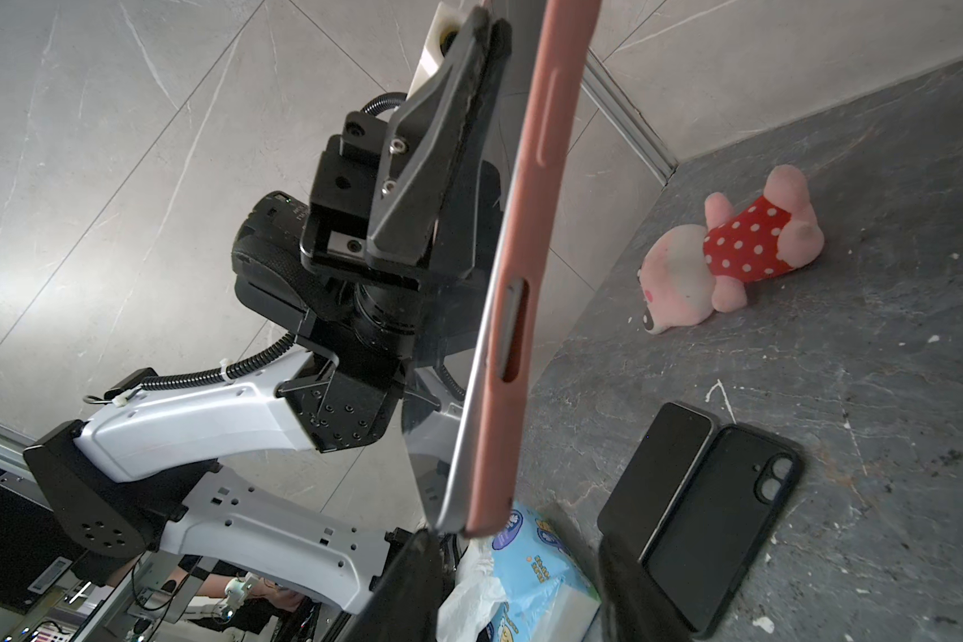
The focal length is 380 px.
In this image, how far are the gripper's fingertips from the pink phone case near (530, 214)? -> 0.075 meters.
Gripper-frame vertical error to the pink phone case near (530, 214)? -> 0.072 meters up.
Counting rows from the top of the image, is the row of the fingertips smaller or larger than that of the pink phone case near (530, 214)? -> Larger.
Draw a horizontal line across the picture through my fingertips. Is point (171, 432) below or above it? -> Above.
